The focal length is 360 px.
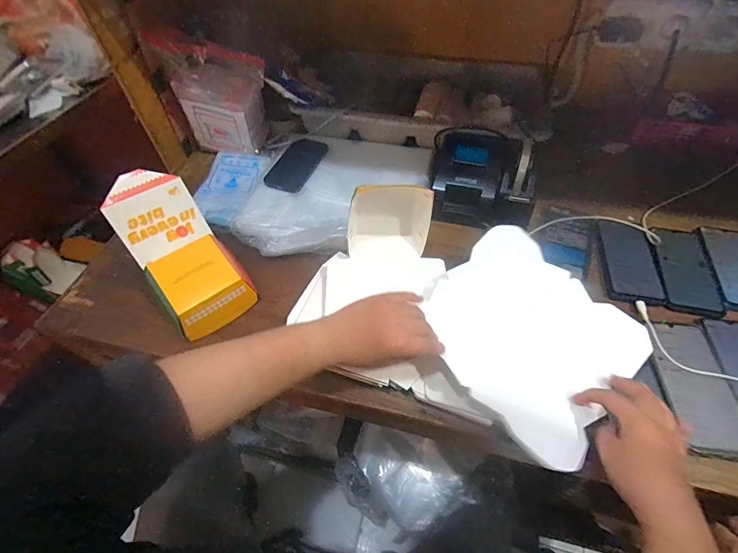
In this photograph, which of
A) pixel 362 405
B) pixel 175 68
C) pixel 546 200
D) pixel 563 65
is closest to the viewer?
pixel 362 405

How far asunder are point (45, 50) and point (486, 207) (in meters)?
1.02

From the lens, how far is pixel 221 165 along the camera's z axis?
670mm

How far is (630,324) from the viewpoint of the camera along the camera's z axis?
1.447 feet

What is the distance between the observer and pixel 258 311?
573 mm

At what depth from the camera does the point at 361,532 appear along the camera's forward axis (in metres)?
0.97

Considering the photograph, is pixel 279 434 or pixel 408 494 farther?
pixel 279 434

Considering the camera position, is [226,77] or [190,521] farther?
[190,521]

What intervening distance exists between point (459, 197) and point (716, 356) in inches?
15.41

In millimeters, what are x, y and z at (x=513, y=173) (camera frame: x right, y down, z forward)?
(240, -170, 592)

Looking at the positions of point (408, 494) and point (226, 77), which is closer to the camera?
point (226, 77)

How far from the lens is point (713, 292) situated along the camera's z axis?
1.652 feet

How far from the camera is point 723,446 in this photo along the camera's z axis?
386mm

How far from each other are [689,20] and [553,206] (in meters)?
0.37

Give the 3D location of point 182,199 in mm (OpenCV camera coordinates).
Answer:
(-263, -109, 505)

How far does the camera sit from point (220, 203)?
62.3 centimetres

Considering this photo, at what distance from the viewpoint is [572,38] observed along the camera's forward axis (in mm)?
681

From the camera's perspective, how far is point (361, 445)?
797 mm

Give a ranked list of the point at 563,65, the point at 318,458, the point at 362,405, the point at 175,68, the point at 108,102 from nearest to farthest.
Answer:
the point at 362,405 → the point at 175,68 → the point at 563,65 → the point at 108,102 → the point at 318,458

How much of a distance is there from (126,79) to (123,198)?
0.729ft

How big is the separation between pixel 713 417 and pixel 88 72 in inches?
50.16

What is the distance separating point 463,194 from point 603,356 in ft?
1.00

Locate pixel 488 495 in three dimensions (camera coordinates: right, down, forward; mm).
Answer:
(252, 463, 757)
